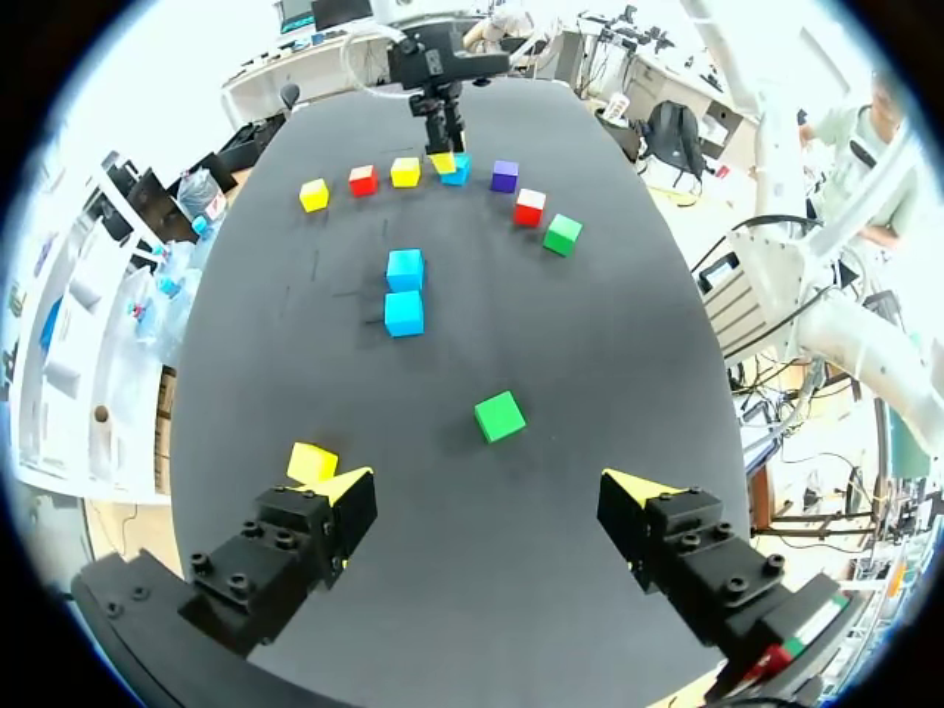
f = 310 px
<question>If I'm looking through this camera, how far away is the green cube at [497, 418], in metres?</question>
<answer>Around 0.231 m</answer>
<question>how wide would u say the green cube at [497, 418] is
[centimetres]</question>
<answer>Around 3.5 cm</answer>
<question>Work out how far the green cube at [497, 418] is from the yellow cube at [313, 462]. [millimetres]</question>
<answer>Around 151 mm</answer>
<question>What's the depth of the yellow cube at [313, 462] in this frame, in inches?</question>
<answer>Around 8.2 in</answer>
